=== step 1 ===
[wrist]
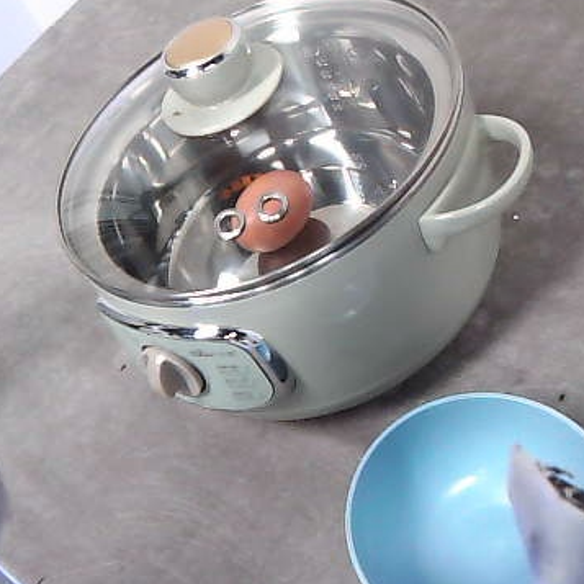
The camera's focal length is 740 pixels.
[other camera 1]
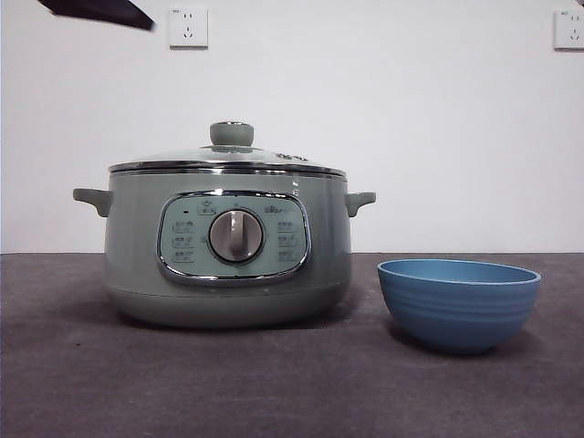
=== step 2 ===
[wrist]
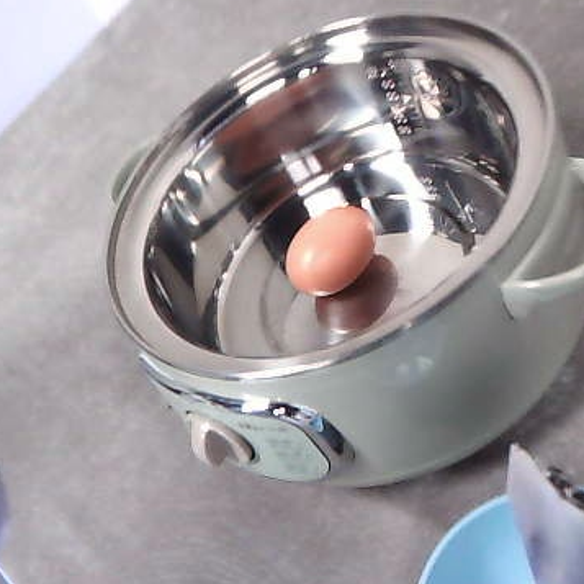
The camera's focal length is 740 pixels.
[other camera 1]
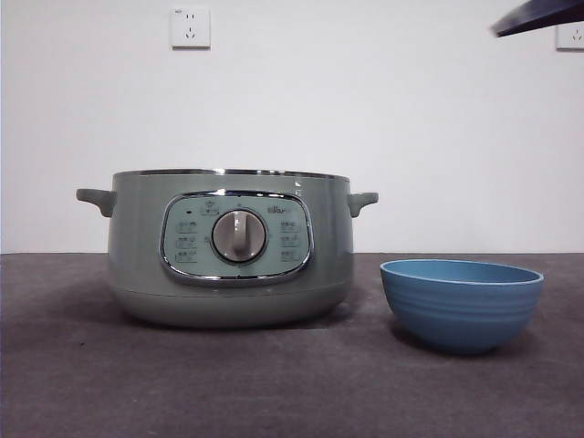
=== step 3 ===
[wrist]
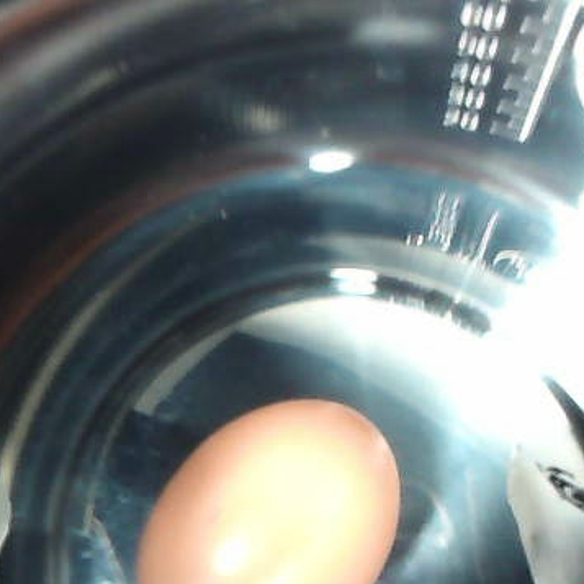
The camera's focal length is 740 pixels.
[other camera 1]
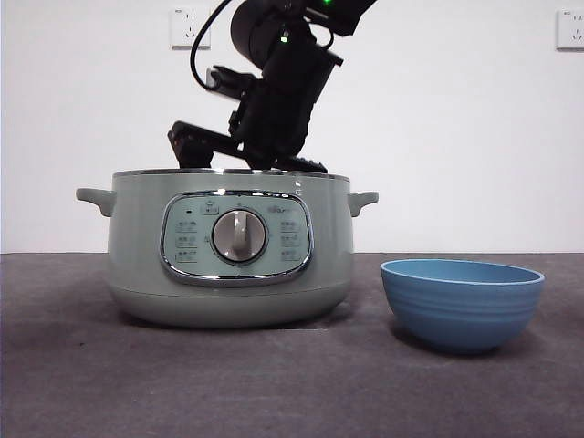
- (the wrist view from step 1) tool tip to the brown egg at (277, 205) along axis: 13 in
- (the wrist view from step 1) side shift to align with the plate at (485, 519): right 4 in
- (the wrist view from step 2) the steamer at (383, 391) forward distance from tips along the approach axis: 6 in
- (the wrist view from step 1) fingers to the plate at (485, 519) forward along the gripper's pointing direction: 8 in
